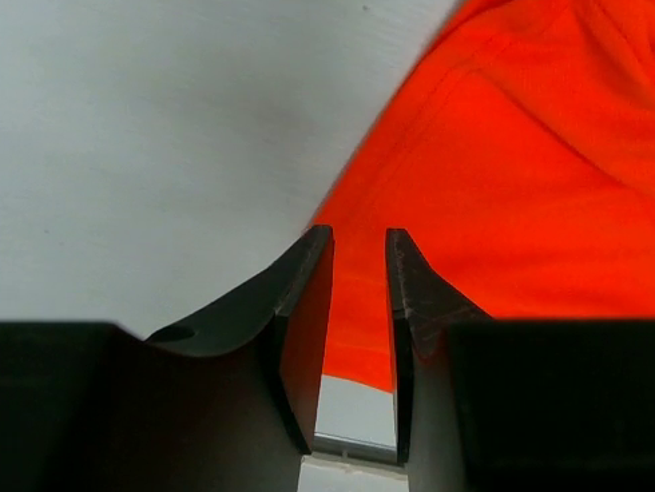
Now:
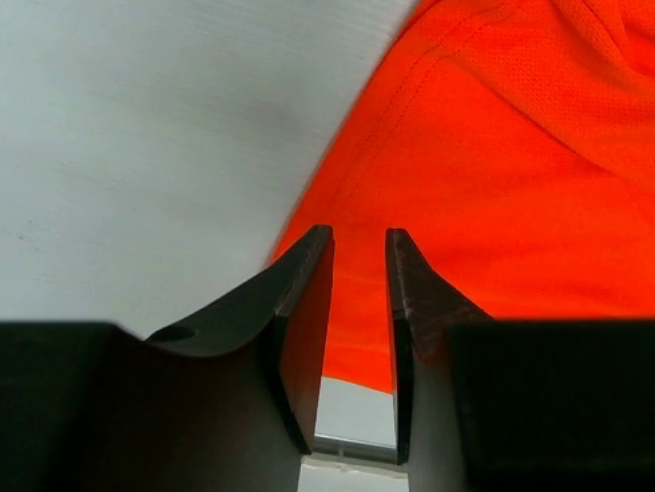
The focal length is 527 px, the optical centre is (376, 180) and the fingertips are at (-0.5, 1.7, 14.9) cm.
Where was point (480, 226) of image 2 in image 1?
[496, 234]
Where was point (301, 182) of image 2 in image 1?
[324, 188]
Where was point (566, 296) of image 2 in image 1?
[575, 304]
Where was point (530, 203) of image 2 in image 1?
[545, 214]
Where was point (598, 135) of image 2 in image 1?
[616, 150]
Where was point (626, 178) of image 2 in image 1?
[640, 192]
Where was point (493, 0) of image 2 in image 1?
[526, 18]
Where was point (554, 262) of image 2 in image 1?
[565, 272]
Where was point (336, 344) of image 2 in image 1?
[348, 345]
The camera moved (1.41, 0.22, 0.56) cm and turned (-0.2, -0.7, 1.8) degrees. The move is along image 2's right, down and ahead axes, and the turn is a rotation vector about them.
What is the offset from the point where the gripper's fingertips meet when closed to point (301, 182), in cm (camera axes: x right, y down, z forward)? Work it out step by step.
Same point in image 1: (324, 188)
Lens distortion: small
Without the rotation = (324, 188) rotated by (0.2, 0.7, -1.8) degrees = (331, 188)
Disparity in x = 331 - 301 = 30 px
Pixels from centre = 331 - 376 = -45 px
Depth = (focal length * move right - pixels from centre * move ahead) / disparity = (527 * 1.41 - (-45) * 0.56) / 30 = (743.07 - (-25.2)) / 30 = 768.27 / 30 = 25.6 cm
Right of the camera = (x - centre x) * depth / focal length = (301 - 376) * 25.6 / 527 = -3.6 cm
Down from the camera = (y - centre y) * depth / focal length = (182 - 180) * 25.6 / 527 = 0.1 cm
Offset = (right, down, depth) - fingertips = (-3.6, 0.1, 25.6) - (-0.5, 1.7, 14.9) = (-3.1, -1.6, 10.7) cm
Between the fingers? no
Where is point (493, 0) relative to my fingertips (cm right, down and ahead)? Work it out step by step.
Same point in image 1: (526, 18)
Lens distortion: small
Without the rotation = (526, 18) rotated by (0.2, 0.7, -1.8) degrees = (528, 11)
Disparity in x = 528 - 493 = 35 px
Pixels from centre = 528 - 376 = 152 px
Depth = (focal length * move right - pixels from centre * move ahead) / disparity = (527 * 1.41 - 152 * 0.56) / 35 = (743.07 - 85.12) / 35 = 657.95 / 35 = 18.8 cm
Right of the camera = (x - centre x) * depth / focal length = (493 - 376) * 18.8 / 527 = 4.2 cm
Down from the camera = (y - centre y) * depth / focal length = (0 - 180) * 18.8 / 527 = -6.4 cm
Offset = (right, down, depth) - fingertips = (4.2, -6.4, 18.8) - (-0.5, 1.7, 14.9) = (4.7, -8.1, 3.9) cm
Between the fingers? no
